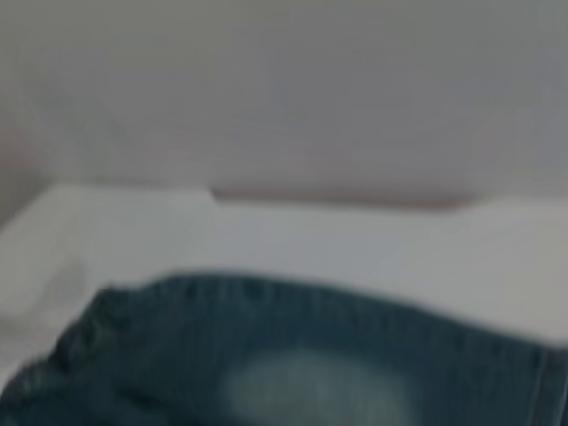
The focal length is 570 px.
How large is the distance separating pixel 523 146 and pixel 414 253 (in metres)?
0.131

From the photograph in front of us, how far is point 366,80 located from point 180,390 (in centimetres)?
32.1

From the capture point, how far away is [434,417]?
39.0 centimetres

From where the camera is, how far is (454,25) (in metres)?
0.433

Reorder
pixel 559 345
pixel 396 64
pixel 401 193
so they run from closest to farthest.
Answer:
1. pixel 559 345
2. pixel 396 64
3. pixel 401 193

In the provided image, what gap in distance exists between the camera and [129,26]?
2.038ft

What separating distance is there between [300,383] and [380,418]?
7.7 cm

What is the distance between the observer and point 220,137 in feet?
2.260

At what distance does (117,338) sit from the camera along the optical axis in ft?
1.978

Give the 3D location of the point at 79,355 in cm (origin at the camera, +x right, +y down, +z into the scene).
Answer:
(-21.3, 14.9, 60.8)

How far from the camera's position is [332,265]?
0.556m

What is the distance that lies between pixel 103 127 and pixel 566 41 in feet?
1.967

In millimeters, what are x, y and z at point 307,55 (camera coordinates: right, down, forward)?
(22, -144, 525)

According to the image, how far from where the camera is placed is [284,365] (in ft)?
1.577

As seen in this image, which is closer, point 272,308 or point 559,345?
point 559,345

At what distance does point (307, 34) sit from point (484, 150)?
18.8 centimetres

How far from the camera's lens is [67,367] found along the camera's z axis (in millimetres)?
600

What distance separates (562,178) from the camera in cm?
49.0

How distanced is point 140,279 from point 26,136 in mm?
403

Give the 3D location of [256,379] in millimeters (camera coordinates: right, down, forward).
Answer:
(-23, 139, 481)

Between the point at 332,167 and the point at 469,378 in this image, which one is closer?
the point at 469,378

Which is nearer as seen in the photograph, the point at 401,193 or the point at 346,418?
the point at 346,418

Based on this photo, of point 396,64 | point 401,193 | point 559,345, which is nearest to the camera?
point 559,345
